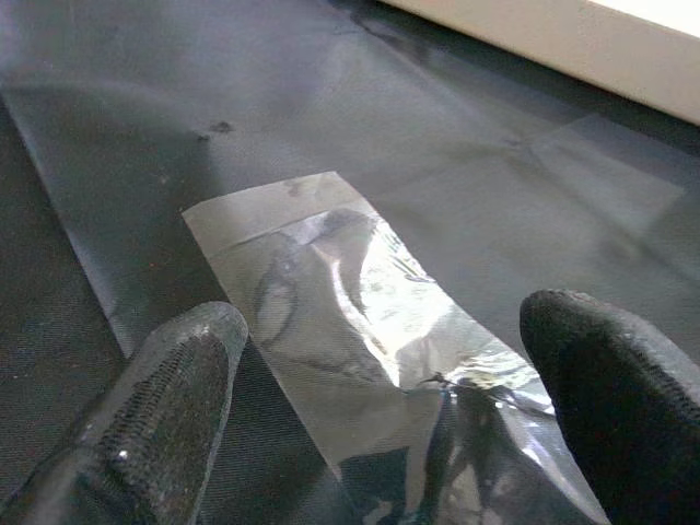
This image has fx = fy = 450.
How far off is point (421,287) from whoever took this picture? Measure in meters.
About 0.147 m.
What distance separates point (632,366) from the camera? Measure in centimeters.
About 6.7 cm.
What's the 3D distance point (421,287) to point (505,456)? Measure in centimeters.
About 6.3 cm.
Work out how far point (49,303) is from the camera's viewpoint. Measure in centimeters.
About 14.2 cm.
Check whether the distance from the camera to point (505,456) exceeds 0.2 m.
No.
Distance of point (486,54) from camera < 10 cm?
No.
